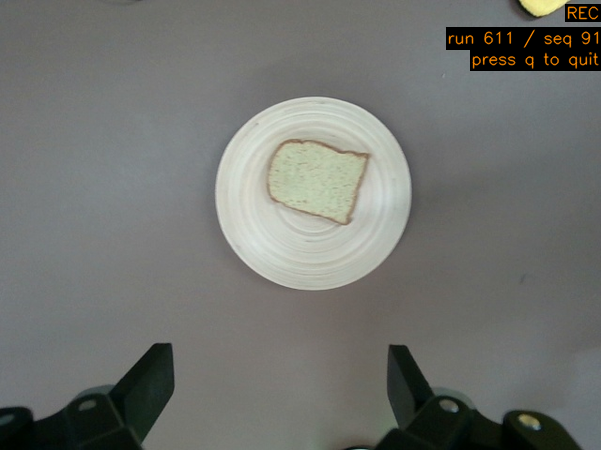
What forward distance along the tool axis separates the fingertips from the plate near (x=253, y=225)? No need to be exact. 43 cm
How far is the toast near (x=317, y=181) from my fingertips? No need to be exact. 43 cm
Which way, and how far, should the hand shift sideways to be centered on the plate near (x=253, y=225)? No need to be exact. left 7 cm
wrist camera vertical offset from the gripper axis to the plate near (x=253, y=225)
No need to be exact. up 3 cm
